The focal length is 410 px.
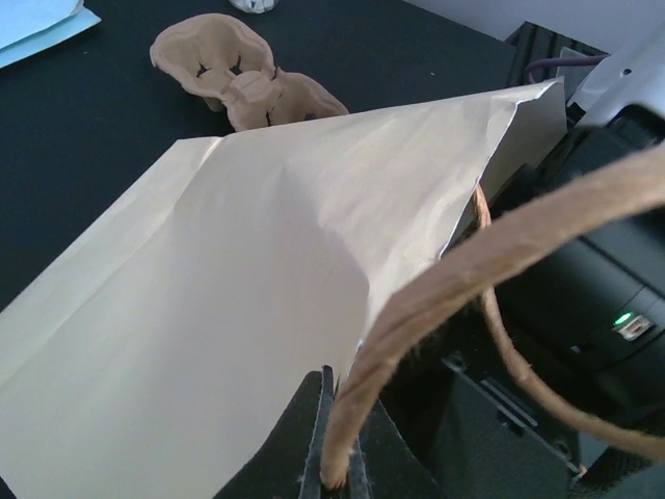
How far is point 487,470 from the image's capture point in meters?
0.10

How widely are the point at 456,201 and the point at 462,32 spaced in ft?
1.76

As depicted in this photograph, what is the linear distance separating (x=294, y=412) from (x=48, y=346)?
28.2cm

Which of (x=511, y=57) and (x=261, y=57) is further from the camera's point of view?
(x=511, y=57)

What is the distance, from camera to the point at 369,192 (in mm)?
130

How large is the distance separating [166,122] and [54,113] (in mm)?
107

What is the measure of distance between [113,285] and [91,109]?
0.22 metres

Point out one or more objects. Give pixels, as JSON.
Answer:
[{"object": "tan paper bag", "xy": [229, 312]}]

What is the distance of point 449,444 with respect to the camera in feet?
0.34

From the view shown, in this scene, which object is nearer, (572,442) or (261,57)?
(572,442)

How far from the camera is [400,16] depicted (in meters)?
0.54

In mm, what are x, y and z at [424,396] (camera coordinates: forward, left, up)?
(125, -28, -44)

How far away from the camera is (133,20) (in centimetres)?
46.3

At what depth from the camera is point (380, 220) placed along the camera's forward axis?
0.12m

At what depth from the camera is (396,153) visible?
0.448 feet

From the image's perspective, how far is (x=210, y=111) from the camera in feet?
1.40

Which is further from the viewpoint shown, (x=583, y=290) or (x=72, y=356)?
(x=72, y=356)

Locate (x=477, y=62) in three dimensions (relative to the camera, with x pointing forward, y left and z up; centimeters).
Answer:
(52.2, -18.5, 24.4)
